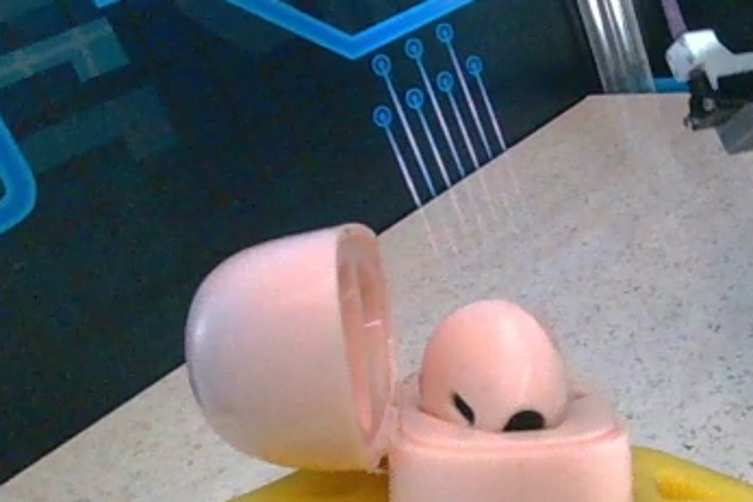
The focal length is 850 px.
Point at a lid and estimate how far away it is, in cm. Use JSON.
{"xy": [291, 329], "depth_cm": 6.3}
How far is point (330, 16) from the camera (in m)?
0.677
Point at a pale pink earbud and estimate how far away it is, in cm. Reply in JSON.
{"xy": [493, 372], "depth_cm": 6.7}
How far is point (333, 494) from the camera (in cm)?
7.3
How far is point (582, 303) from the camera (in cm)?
50.1
